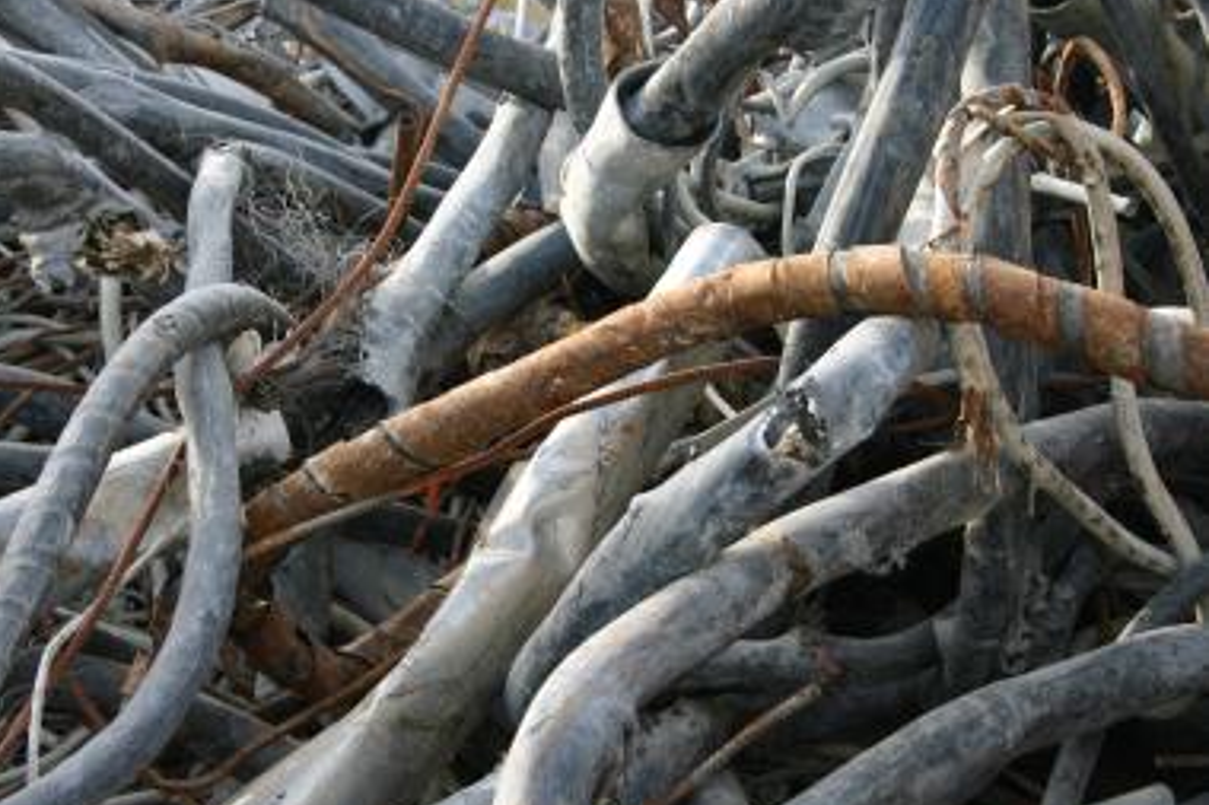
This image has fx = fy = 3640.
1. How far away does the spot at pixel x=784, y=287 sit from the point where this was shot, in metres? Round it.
about 2.7 m
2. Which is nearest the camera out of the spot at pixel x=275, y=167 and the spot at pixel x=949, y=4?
the spot at pixel x=949, y=4
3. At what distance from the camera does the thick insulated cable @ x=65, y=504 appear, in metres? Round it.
about 2.8 m
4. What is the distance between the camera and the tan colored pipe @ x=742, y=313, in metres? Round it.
about 2.8 m
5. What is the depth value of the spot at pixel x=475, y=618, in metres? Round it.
about 3.0 m
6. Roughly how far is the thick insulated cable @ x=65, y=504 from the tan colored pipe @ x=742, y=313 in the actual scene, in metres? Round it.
about 0.5 m
